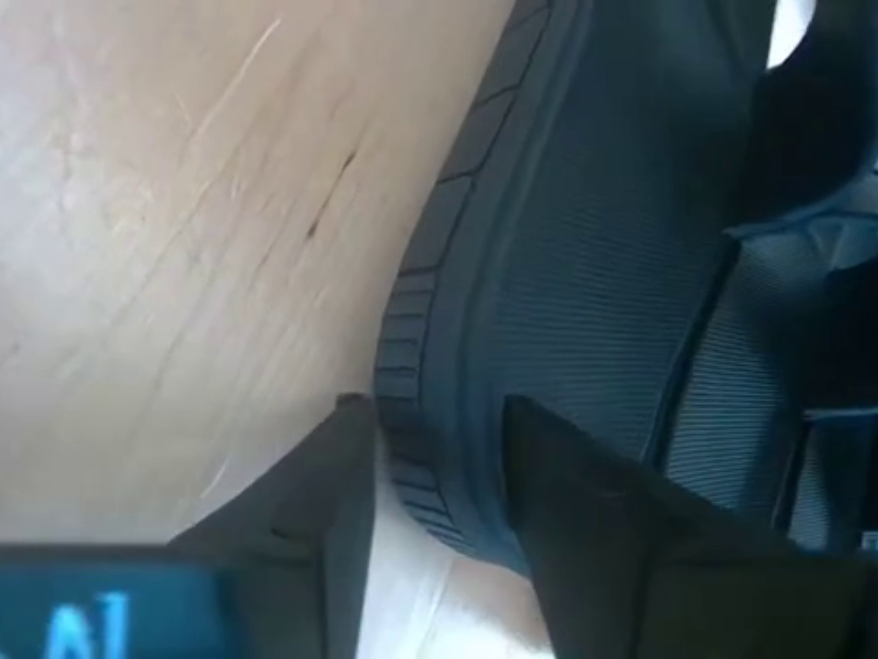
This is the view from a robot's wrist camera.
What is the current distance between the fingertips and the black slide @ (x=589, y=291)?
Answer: approx. 6.0 centimeters
